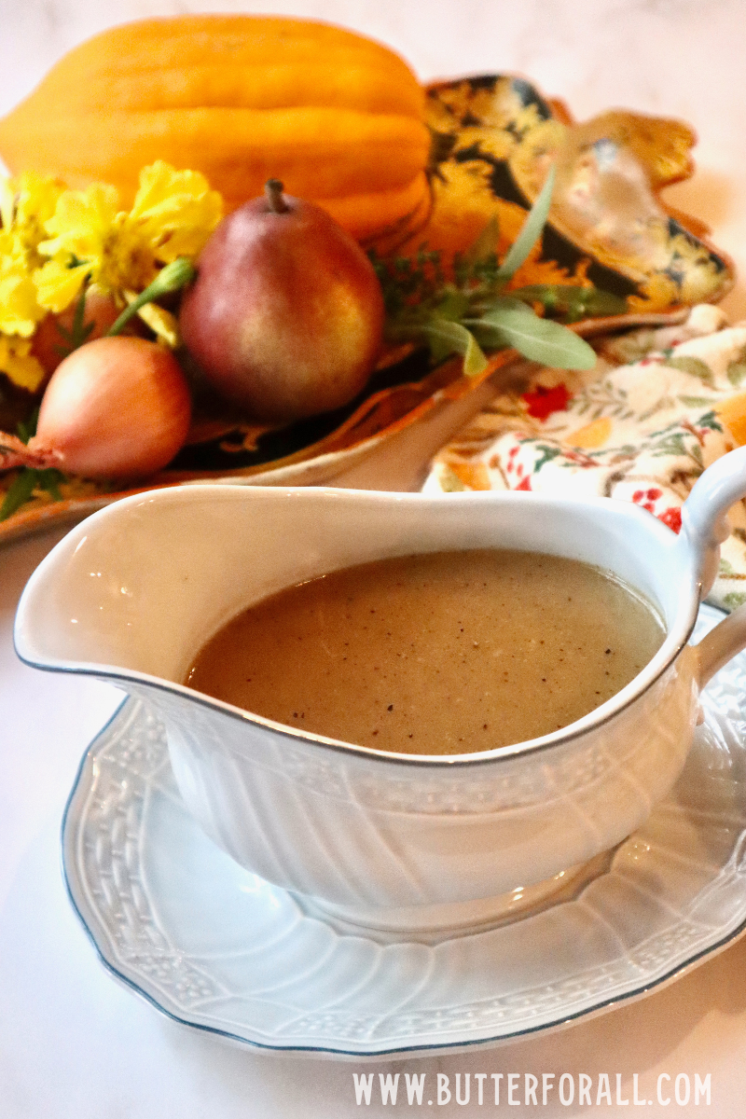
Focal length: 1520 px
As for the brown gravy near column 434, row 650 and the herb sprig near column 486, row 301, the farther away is the herb sprig.
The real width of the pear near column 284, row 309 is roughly 7 cm.
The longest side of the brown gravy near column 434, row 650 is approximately 13 cm.
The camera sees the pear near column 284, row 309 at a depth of 51 cm.
